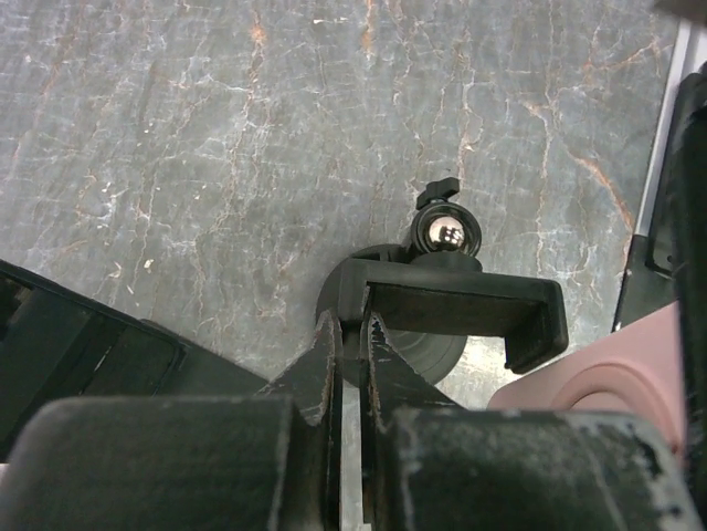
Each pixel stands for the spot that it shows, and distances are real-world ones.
How far is the spot at (286,52) from the spot at (188,376)? Round it. Spell it out.

Twenty-nine centimetres.

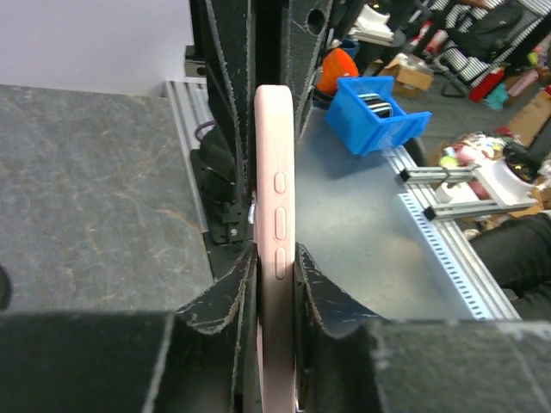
How far is the spot at (70,93) from the spot at (197,361)? Round it. Spell it out.

Seventy-one centimetres.

